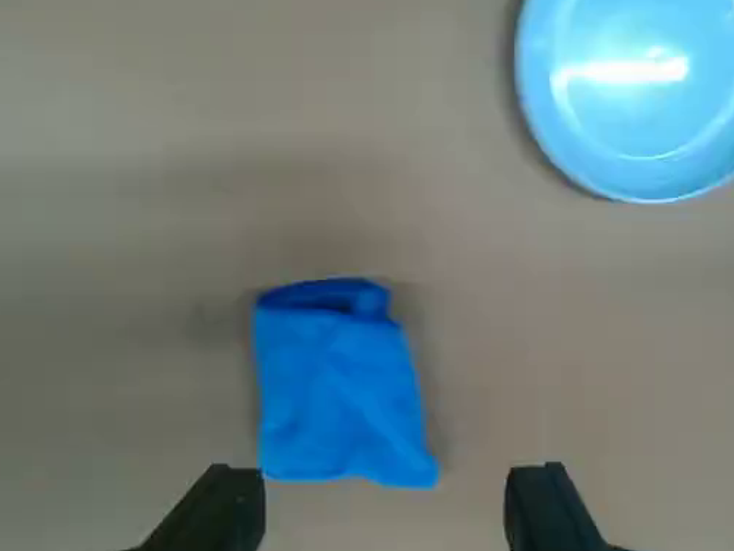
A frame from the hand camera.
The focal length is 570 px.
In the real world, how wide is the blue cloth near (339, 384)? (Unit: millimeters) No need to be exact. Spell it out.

One hundred seventeen millimetres

